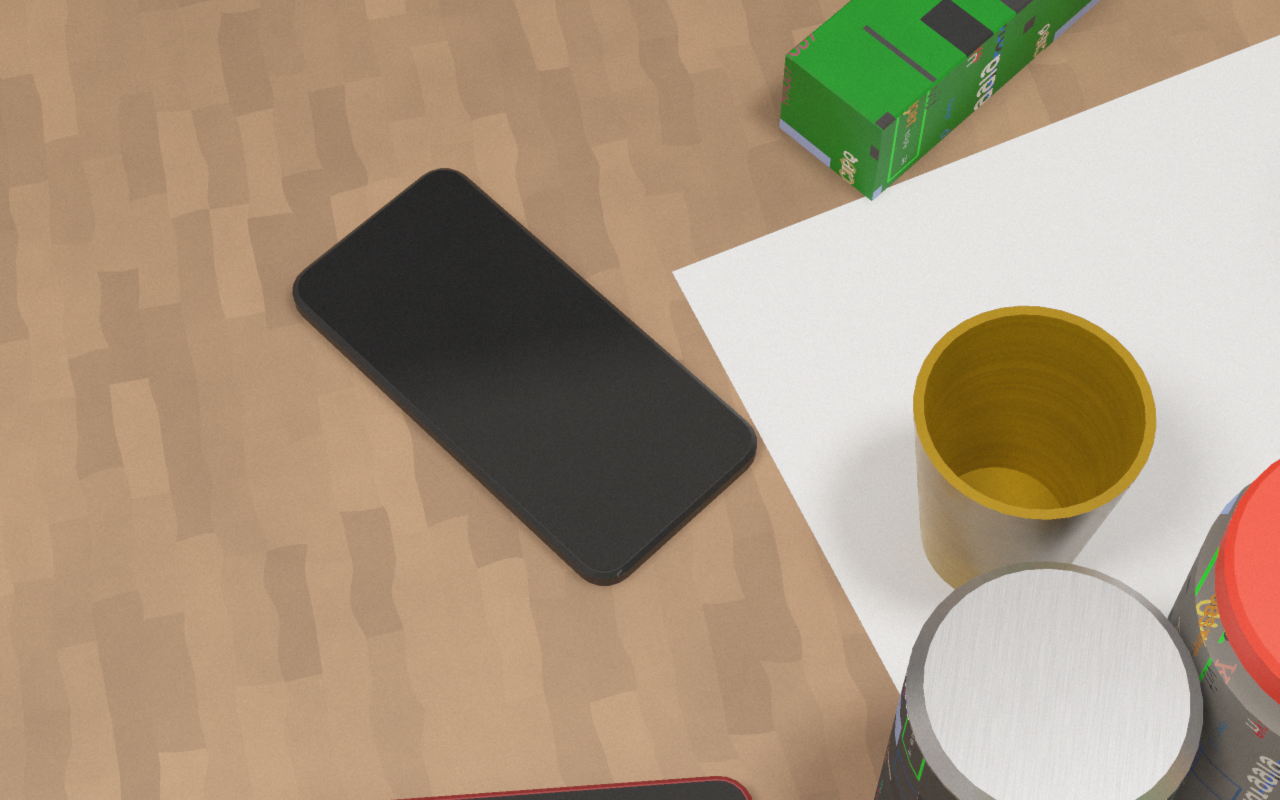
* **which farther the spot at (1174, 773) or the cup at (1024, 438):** cup at (1024, 438)
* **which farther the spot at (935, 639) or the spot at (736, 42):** spot at (736, 42)
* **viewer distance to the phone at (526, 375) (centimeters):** 75.5
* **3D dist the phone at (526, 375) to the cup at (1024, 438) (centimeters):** 15.6
